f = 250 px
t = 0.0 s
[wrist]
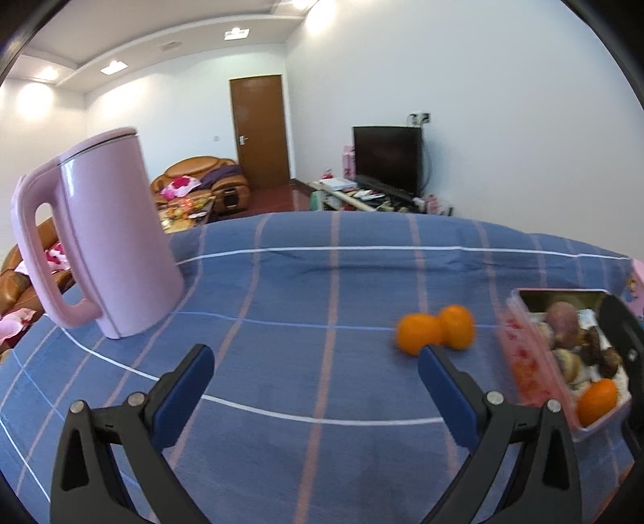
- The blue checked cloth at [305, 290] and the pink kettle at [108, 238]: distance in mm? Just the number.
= 211
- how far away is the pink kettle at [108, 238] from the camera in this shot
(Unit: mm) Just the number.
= 174
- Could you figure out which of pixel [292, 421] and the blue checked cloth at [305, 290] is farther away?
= blue checked cloth at [305, 290]
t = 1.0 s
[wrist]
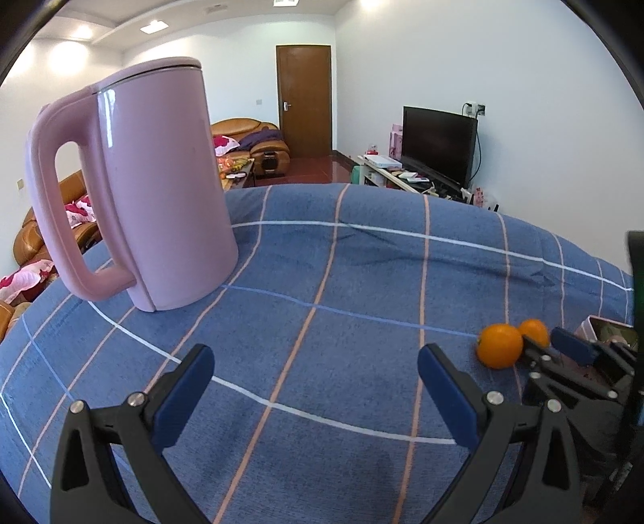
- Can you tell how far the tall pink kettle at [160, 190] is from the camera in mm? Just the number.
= 151
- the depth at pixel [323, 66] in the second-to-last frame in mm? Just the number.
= 2052
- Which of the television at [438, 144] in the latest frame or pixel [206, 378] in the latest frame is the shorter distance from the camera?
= pixel [206, 378] in the latest frame
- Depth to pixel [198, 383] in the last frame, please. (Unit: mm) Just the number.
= 86
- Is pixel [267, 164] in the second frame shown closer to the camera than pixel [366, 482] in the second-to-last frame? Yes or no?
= No.
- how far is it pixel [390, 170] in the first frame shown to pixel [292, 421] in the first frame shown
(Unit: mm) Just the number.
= 1686
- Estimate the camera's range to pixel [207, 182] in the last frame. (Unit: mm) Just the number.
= 188
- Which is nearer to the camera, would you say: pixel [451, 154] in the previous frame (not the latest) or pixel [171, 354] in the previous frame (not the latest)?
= pixel [171, 354] in the previous frame (not the latest)
